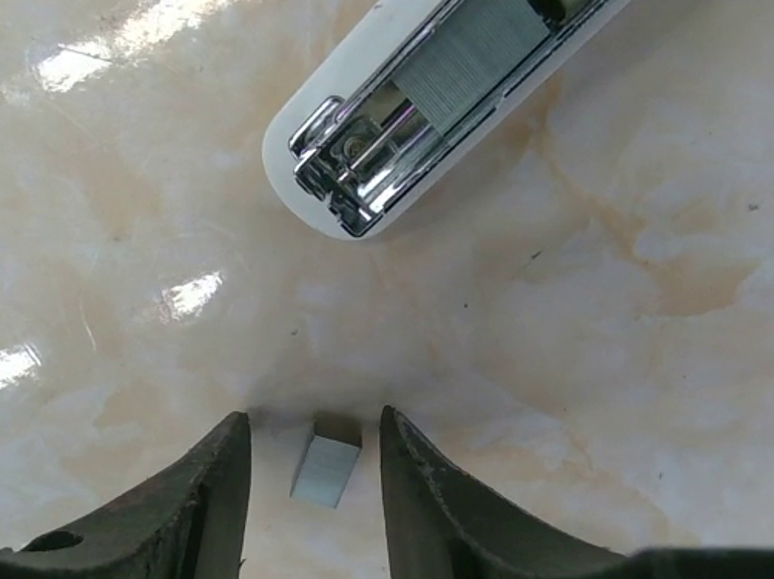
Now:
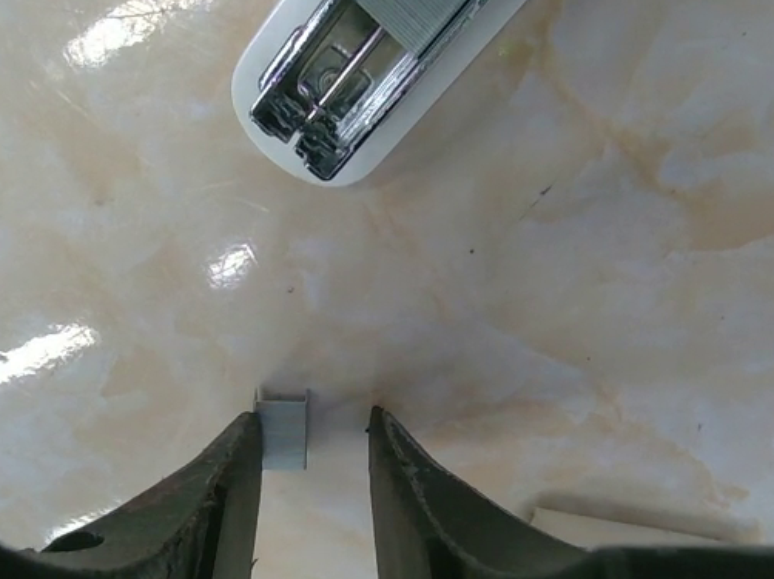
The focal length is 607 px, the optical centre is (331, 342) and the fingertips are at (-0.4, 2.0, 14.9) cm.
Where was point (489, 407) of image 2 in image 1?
[472, 451]
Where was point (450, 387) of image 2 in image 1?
[437, 431]
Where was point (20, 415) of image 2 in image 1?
[7, 442]
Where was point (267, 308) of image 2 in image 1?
[270, 349]
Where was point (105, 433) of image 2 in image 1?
[94, 464]
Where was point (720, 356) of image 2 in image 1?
[681, 412]
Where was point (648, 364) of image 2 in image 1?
[617, 416]
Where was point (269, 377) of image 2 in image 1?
[266, 416]
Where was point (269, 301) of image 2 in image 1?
[272, 342]
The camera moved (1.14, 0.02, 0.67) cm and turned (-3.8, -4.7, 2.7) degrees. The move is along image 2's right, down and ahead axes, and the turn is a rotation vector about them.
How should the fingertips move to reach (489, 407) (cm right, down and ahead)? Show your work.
Match in image 1: (472, 451)
Lens distortion: small
With the camera's turn undone = (472, 451) rotated by (3.8, 4.7, -2.7) degrees = (528, 404)
Parallax in x = 528 - 489 = 39 px
Pixels from centre = 528 - 331 = 197 px
Depth = (focal length × move right - pixels from centre × move ahead) / parallax = (607 × 1.14 - 197 × 0.67) / 39 = (691.98 - 131.99) / 39 = 559.99 / 39 = 14.4 cm
Right of the camera = (x - centre x) × depth / focal length = (489 - 331) × 14.4 / 607 = 3.7 cm
Down from the camera = (y - centre y) × depth / focal length = (407 - 342) × 14.4 / 607 = 1.5 cm
From the fingertips = (right, down, depth) - fingertips = (3.7, 1.5, 14.4) - (-0.4, 2.0, 14.9) = (4.1, -0.5, -0.5) cm
Between the fingers? maybe
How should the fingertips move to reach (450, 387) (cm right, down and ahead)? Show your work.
Match in image 1: (437, 431)
Lens distortion: small
With the camera's turn undone = (437, 431) rotated by (3.8, 4.7, -2.7) degrees = (491, 385)
Parallax in x = 491 - 450 = 41 px
Pixels from centre = 491 - 331 = 160 px
Depth = (focal length × move right - pixels from centre × move ahead) / parallax = (607 × 1.14 - 160 × 0.67) / 41 = (691.98 - 107.2) / 41 = 584.78 / 41 = 14.3 cm
Right of the camera = (x - centre x) × depth / focal length = (450 - 331) × 14.3 / 607 = 2.8 cm
Down from the camera = (y - centre y) × depth / focal length = (387 - 342) × 14.3 / 607 = 1.1 cm
From the fingertips = (right, down, depth) - fingertips = (2.8, 1.1, 14.3) - (-0.4, 2.0, 14.9) = (3.2, -0.9, -0.6) cm
Between the fingers? maybe
